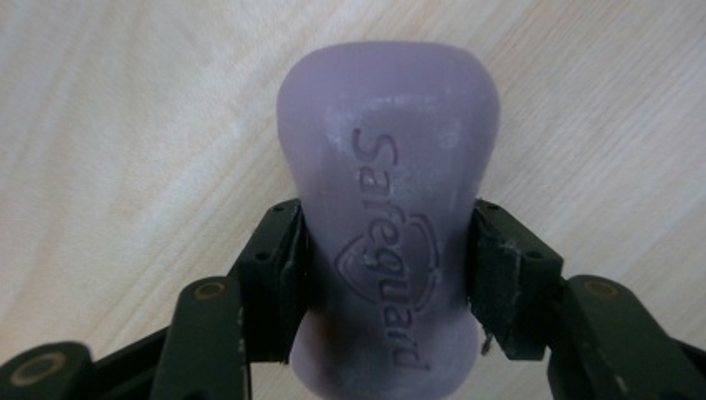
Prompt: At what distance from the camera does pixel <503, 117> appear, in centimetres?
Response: The camera is 10.5cm from pixel <503, 117>.

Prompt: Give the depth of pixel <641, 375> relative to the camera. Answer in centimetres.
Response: Roughly 4.7cm.

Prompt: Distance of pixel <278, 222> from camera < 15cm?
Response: Yes.

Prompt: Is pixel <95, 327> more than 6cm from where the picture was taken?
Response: Yes.

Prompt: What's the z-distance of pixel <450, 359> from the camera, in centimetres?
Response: Its depth is about 7.9cm.

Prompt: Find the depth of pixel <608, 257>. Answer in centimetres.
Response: About 11.7cm.

